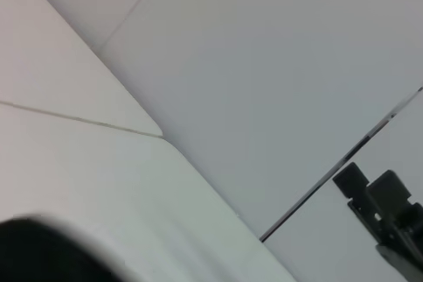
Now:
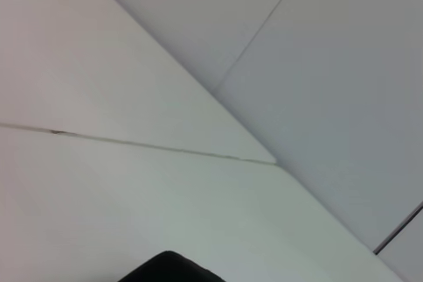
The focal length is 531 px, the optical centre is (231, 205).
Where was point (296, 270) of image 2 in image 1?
[162, 259]
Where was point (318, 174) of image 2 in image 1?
[207, 152]
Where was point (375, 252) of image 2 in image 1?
[261, 240]
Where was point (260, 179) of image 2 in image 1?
[138, 152]
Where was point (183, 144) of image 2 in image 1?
[38, 101]
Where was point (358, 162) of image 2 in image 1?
[250, 141]
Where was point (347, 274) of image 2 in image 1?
[225, 264]
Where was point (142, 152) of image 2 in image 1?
out of view
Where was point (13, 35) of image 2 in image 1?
out of view
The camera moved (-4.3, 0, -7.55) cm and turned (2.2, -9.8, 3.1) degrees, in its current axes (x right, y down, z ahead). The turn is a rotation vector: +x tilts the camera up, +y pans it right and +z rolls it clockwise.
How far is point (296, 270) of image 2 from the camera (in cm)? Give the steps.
In image 1: (162, 259)
Lens distortion: small
Corrected for the turn = (162, 259) rotated by (-2.2, 9.8, -3.1) degrees = (257, 280)
Shift in x = 257 - 296 = -39 px
Pixels from centre = 257 - 231 = 26 px
Depth = (focal length * move right - pixels from centre * move ahead) / shift = (531 * (-4.3) - 26 * (-7.55)) / (-39) = (-2283.3 - (-196.3)) / (-39) = -2087 / (-39) = 53.5 cm
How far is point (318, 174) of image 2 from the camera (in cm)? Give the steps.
In image 1: (207, 152)
Lens distortion: small
Corrected for the turn = (207, 152) rotated by (-2.2, 9.8, -3.1) degrees = (296, 171)
Shift in x = 296 - 318 = -22 px
Pixels from centre = 296 - 231 = 65 px
Depth = (focal length * move right - pixels from centre * move ahead) / shift = (531 * (-4.3) - 65 * (-7.55)) / (-22) = (-2283.3 - (-490.75)) / (-22) = -1792.55 / (-22) = 81.5 cm
